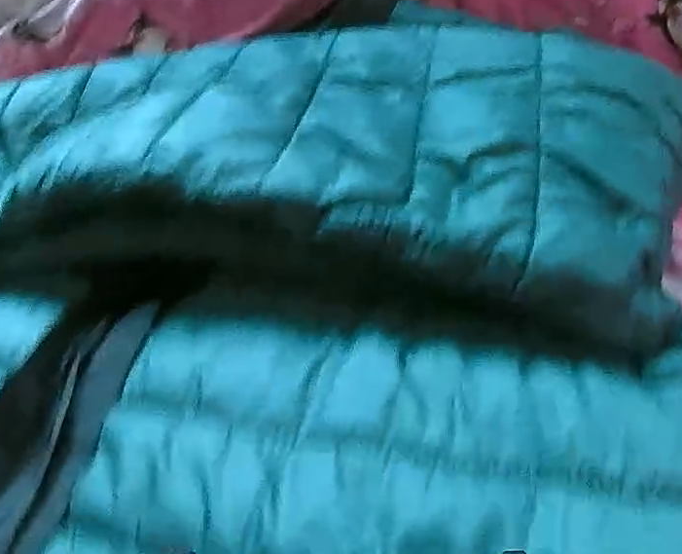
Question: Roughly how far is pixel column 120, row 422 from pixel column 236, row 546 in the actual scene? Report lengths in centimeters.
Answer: 6.5 centimeters

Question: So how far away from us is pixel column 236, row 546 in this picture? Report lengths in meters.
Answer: 0.146 meters

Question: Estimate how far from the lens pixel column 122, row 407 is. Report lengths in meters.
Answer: 0.191 meters

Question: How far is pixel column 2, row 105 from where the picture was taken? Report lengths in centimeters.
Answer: 30.4 centimeters

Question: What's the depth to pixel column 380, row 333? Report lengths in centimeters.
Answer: 20.1 centimeters

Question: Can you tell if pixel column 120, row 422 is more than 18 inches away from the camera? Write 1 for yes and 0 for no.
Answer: 0

